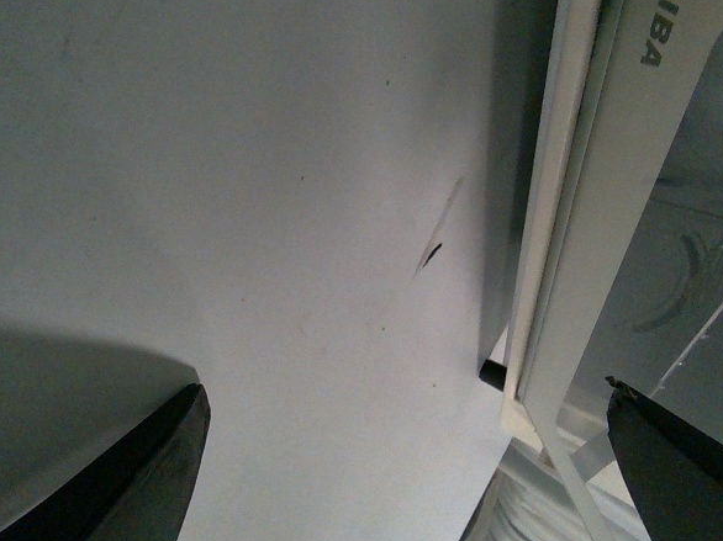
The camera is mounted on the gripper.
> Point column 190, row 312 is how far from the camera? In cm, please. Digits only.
9
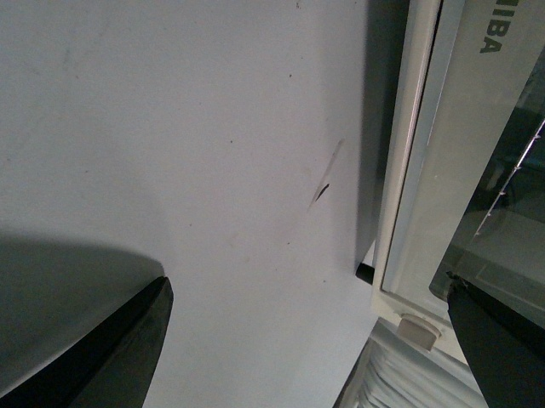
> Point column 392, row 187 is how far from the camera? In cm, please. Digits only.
19
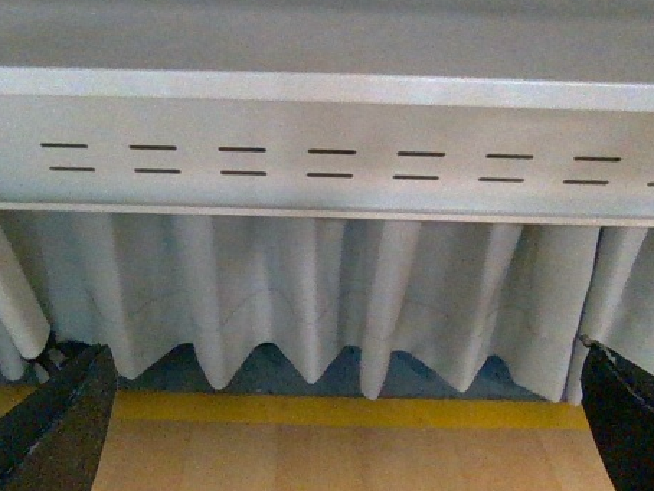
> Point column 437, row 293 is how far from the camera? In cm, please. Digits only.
81
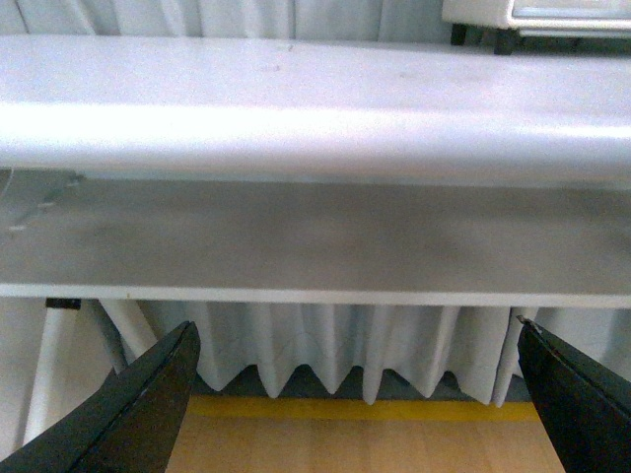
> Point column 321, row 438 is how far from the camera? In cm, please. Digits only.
82
